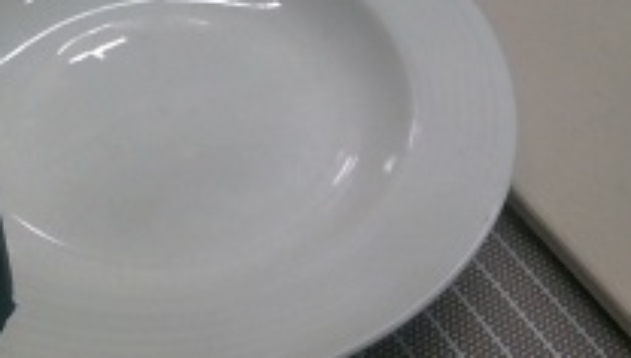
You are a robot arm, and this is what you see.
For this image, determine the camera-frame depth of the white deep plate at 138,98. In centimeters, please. 22.0 cm
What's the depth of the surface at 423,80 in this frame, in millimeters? 211 mm
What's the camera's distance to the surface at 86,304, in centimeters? 15.3 cm
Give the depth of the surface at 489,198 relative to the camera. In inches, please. 7.1 in
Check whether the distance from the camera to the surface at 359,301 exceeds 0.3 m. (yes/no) No
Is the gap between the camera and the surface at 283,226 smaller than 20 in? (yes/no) Yes
